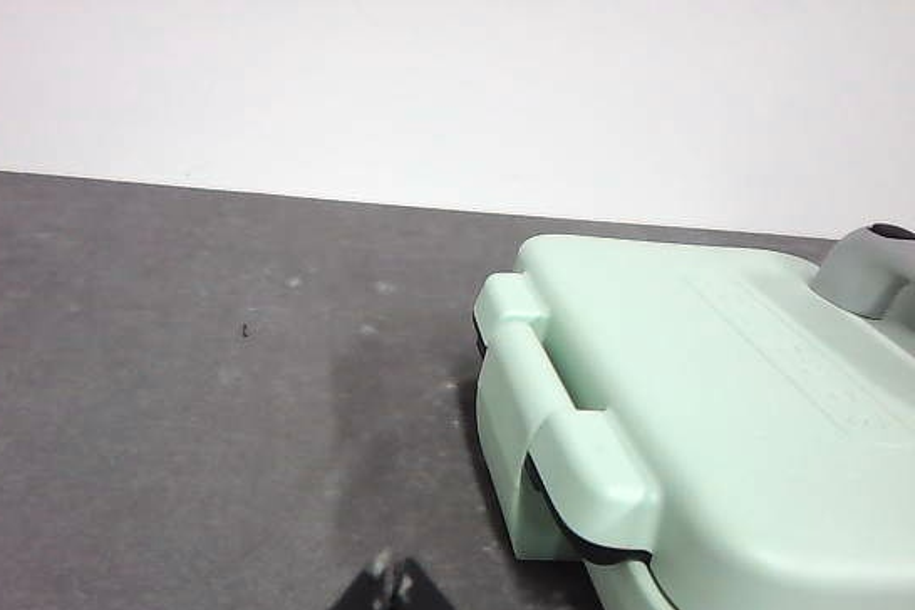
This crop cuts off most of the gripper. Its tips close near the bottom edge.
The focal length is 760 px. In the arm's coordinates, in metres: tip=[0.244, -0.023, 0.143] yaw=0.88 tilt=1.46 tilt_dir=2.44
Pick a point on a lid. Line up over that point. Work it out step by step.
Lid: at (759, 403)
Where the gripper would land: below the picture
Offset right in the picture ≈ 0.130 m
Offset up in the picture ≈ 0.138 m
Picture right, in the arm's axes = (cos(yaw), sin(yaw)) = (cos(0.88), sin(0.88)) = (0.637, 0.771)
Picture up, in the arm's axes = (-sin(yaw), cos(yaw)) = (-0.771, 0.637)
Move = offset right × picture right + offset up × picture up = 0.130 × (0.637, 0.771) + 0.138 × (-0.771, 0.637) = (-0.024, 0.188) m
Goal = tip + move = (0.244, -0.023) + (-0.024, 0.188) = (0.220, 0.165) m
Length of the move = √((-0.024)² + 0.188²) = 0.190 m
Lined up already (within 0.02 m)? 0.190 ≥ 0.02, so no
